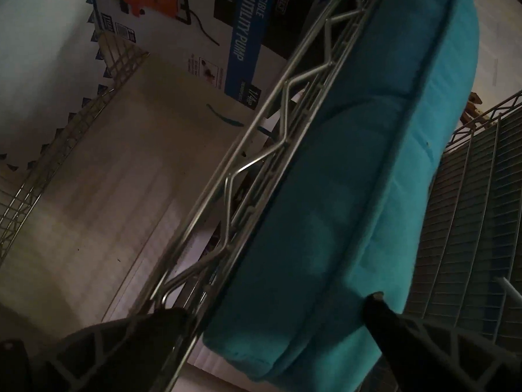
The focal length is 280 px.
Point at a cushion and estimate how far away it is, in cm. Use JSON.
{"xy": [350, 193], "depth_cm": 12.0}
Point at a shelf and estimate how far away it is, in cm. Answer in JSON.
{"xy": [280, 143], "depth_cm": 13.8}
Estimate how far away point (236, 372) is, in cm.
64.8
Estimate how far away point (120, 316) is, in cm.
56.5
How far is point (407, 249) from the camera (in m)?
0.125
